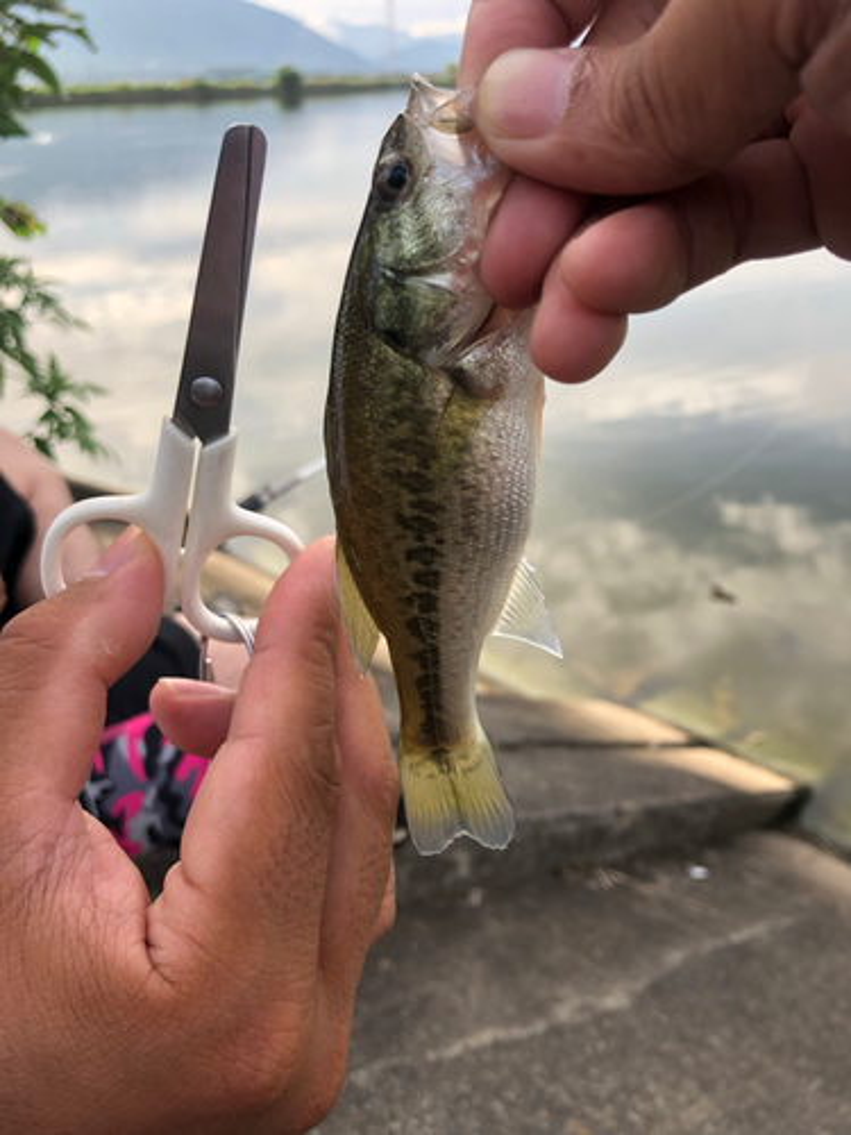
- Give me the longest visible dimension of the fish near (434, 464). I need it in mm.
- 139 millimeters
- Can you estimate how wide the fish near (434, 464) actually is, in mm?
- 37 millimeters
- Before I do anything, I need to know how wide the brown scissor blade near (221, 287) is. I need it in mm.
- 10 millimeters
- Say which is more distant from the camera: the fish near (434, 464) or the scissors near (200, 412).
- the scissors
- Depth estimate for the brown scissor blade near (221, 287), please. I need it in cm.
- 24.9 centimeters
